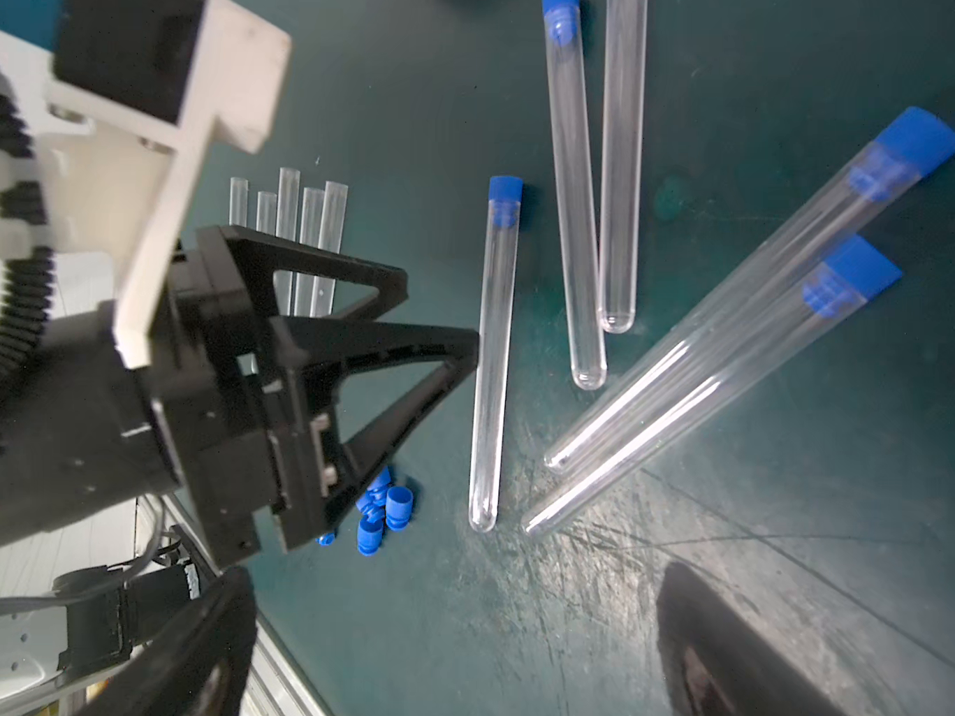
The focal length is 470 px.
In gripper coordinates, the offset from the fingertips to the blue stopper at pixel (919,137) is 12.8 centimeters to the right, 7.3 centimeters up and 7.5 centimeters forward.
